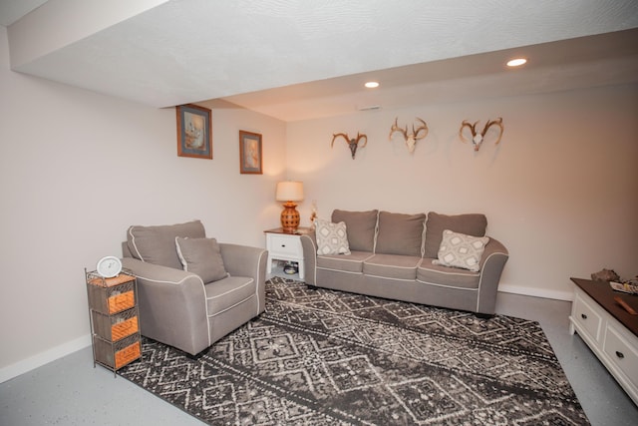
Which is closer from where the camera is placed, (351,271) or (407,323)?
(407,323)

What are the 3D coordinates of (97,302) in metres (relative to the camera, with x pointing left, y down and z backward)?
(1.57, 0.63, -2.07)

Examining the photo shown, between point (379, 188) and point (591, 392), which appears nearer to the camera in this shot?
point (591, 392)

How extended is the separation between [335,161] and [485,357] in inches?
122

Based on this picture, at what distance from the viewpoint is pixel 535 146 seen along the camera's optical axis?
11.1ft

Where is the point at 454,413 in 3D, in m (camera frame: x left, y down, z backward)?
(-0.77, 1.15, -1.68)

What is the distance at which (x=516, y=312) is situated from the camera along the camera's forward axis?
3.00 metres

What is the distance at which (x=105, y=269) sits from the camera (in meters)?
2.07

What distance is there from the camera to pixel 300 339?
246cm

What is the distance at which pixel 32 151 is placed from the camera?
6.73 ft

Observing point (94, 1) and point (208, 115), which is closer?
point (94, 1)

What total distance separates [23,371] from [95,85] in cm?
211

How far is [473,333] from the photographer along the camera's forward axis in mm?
2561

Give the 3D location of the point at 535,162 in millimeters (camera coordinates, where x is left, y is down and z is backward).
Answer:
(-2499, -586, -3383)

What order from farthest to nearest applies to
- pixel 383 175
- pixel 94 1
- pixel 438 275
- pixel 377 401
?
pixel 383 175
pixel 438 275
pixel 377 401
pixel 94 1

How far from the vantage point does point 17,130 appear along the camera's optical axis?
1.98 metres

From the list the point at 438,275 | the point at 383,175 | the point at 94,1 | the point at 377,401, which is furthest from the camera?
the point at 383,175

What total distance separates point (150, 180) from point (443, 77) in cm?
294

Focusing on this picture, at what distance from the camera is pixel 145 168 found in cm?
274

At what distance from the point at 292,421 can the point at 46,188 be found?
2.32 m

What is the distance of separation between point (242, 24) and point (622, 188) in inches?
158

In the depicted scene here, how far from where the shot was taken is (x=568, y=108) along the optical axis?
3.21 m

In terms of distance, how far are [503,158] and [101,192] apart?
165 inches
